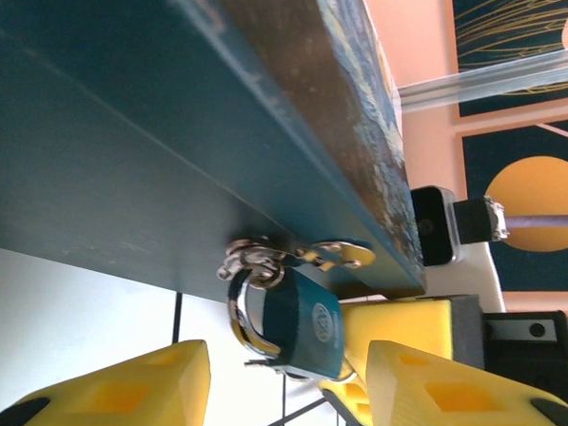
Does the gap between the lens and the spot at pixel (155, 338) exceed 3 inches? Return a boolean.

True

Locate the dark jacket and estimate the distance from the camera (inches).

No dark jacket in view, so I can't say.

